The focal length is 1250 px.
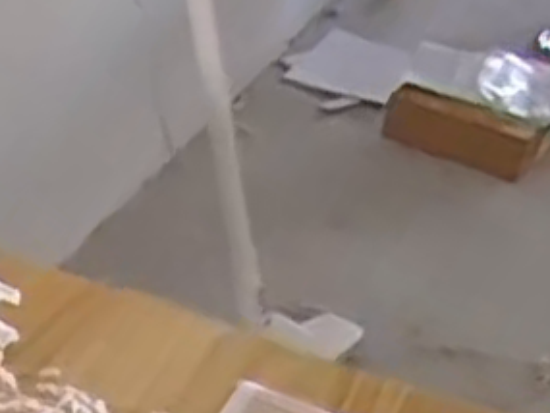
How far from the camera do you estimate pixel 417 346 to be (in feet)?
5.648

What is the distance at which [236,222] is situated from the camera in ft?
5.201

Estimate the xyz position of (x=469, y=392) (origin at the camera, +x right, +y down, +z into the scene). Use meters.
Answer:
(0.254, 0.247, 1.685)

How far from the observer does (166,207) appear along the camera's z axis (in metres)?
1.830

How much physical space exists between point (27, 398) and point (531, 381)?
1046 mm

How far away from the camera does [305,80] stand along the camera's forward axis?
6.974ft

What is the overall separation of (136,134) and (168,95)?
0.403ft

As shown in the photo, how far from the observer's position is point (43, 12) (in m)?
1.566

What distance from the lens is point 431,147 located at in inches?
81.50

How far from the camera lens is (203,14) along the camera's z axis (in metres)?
1.405

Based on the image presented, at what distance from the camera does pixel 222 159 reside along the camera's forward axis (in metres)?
1.485

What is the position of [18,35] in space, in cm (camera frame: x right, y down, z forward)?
(-33.6, -22.5, 162.6)

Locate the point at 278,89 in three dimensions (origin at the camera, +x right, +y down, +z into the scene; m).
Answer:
(0.004, -0.193, 2.111)

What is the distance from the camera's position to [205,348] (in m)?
0.888
